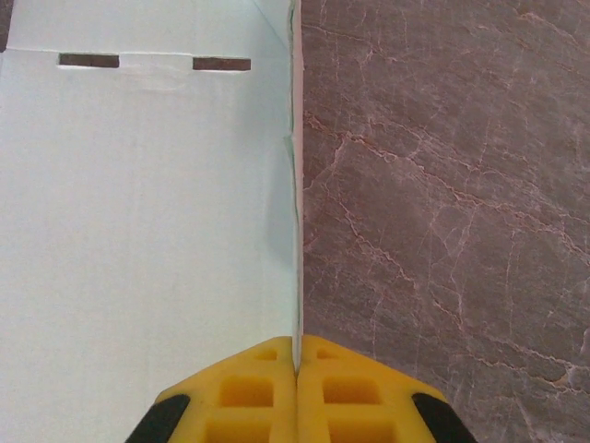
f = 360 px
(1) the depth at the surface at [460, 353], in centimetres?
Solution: I'd say 14.6 cm.
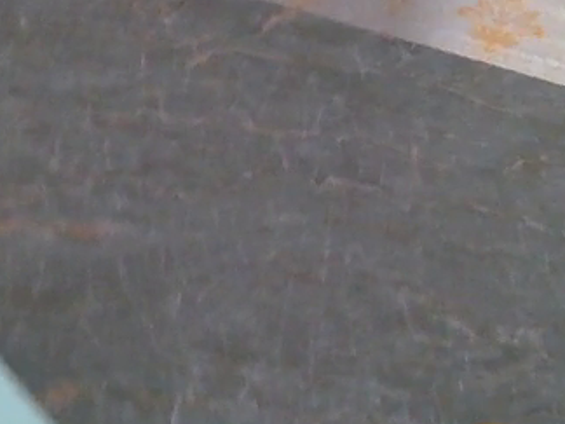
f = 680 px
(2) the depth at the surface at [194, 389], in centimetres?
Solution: I'd say 34.9 cm.
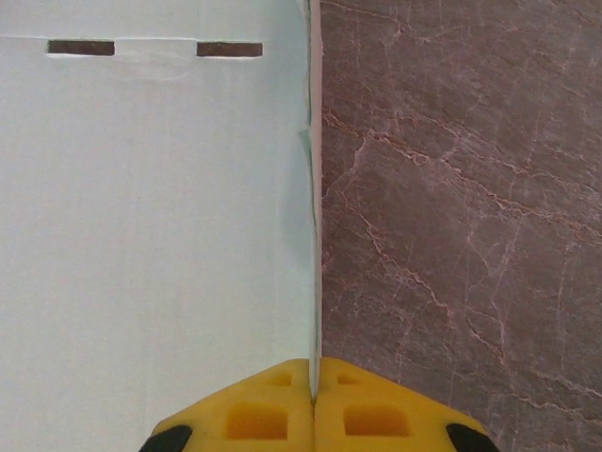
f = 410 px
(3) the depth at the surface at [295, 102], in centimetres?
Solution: I'd say 13.2 cm.
